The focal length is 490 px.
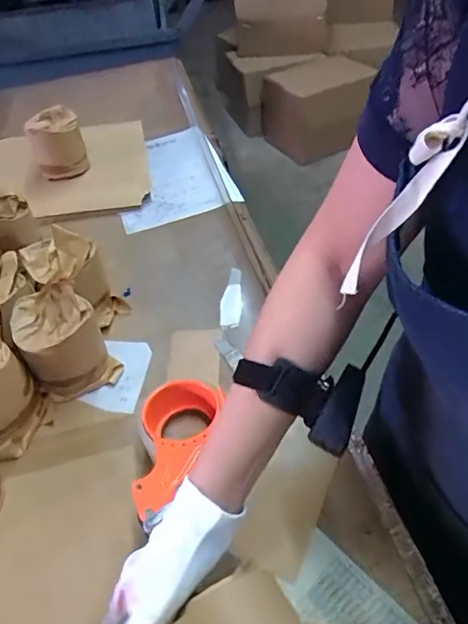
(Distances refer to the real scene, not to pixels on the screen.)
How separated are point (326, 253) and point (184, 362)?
11.57 inches

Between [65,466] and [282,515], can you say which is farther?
[65,466]

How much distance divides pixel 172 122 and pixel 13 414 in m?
1.017

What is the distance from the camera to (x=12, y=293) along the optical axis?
60.5 cm

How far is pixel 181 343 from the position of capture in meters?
0.643

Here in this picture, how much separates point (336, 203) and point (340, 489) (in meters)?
0.282

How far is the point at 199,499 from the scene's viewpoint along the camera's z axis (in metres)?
0.375

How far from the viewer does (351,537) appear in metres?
0.464

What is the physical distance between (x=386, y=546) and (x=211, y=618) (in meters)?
0.190

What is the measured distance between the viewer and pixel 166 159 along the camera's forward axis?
101.5 cm

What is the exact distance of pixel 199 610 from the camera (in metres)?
0.352

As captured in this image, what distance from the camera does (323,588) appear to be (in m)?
0.438

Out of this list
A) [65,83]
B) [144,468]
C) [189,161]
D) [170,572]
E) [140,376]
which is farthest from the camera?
[65,83]

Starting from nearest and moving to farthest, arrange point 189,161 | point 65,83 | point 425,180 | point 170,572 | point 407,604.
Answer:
point 425,180, point 170,572, point 407,604, point 189,161, point 65,83

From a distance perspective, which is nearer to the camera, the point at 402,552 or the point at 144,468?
the point at 402,552

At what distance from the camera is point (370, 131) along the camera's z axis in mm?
302

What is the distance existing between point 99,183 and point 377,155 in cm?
77.9

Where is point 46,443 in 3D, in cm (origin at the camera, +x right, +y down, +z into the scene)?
(-21.1, 14.8, 56.1)

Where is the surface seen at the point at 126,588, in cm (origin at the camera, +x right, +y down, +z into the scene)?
(-7.8, 20.1, 36.7)

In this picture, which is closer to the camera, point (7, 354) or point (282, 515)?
point (282, 515)

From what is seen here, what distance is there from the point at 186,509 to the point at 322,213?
0.830 feet

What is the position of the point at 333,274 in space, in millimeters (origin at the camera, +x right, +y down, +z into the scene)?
(78, -30, 385)

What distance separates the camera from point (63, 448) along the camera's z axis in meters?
0.558
